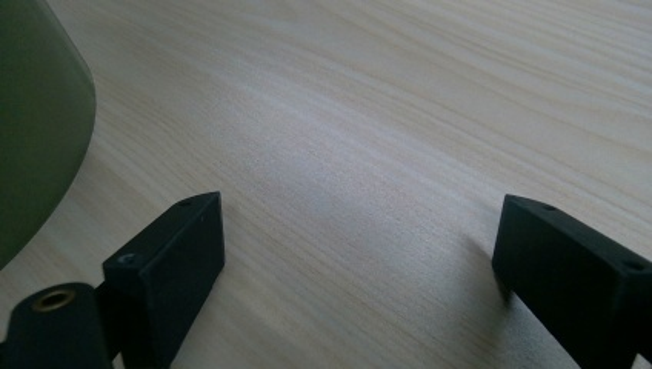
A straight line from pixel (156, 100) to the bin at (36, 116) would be 4.4 cm long.
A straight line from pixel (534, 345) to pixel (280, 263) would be 7.9 cm long.
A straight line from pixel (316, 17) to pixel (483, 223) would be 12.6 cm long.
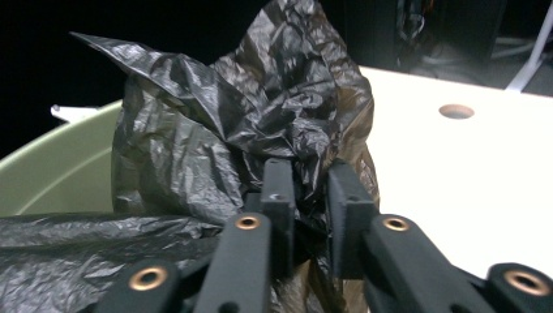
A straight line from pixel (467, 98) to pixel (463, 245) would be 27.7 cm long.
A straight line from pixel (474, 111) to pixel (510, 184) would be 14.8 cm long.
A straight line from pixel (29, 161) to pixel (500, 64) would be 216.4 cm long.
